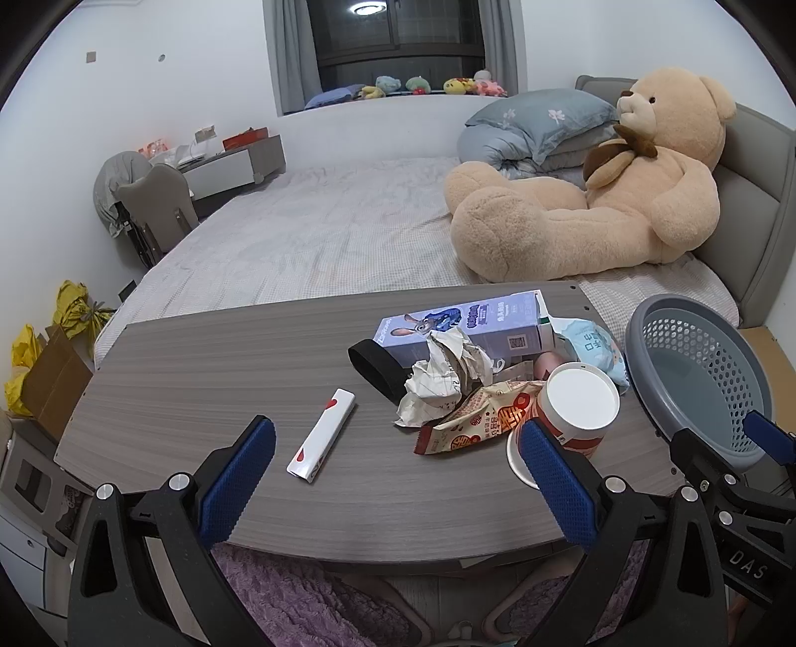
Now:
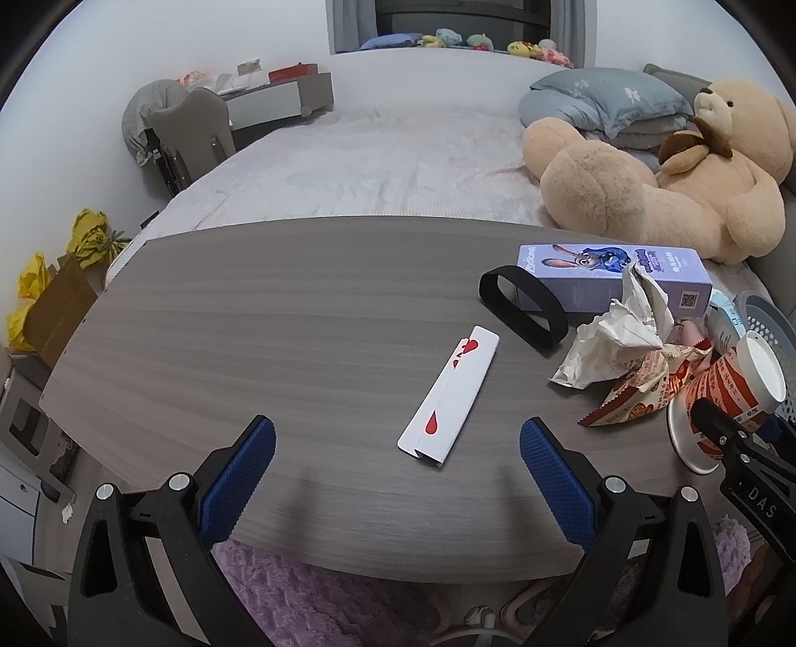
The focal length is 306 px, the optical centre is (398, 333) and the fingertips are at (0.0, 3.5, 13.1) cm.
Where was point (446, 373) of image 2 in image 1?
[319, 422]
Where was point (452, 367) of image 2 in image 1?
[323, 418]
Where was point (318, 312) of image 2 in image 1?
[246, 385]
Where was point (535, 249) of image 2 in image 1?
[390, 321]
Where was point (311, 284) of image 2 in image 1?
[242, 364]
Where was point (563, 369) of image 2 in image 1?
[401, 413]
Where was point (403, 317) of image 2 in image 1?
[299, 385]
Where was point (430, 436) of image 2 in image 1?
[299, 463]
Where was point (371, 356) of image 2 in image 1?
[276, 414]
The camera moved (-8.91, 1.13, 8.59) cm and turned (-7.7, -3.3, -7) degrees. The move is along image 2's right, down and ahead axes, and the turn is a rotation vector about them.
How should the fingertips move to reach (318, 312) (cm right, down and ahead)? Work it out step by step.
Match in image 1: (246, 385)
Lens distortion: too large to triangulate
Estimated depth ≈ 21.9 cm
Right of the camera ≈ -5.9 cm
Down from the camera ≈ -1.5 cm
From the fingertips = (right, down, depth) - fingertips = (-5.9, -1.5, 21.9) - (0.0, 3.5, 13.1) = (-5.9, -5.0, 8.8) cm
Between the fingers? no
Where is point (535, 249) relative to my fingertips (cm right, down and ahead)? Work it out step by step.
Match in image 1: (390, 321)
Lens distortion: too large to triangulate
Estimated depth ≈ 20.7 cm
Right of the camera ≈ 10.2 cm
Down from the camera ≈ -6.3 cm
From the fingertips = (right, down, depth) - fingertips = (10.2, -6.3, 20.7) - (0.0, 3.5, 13.1) = (10.2, -9.8, 7.6) cm
Between the fingers? no
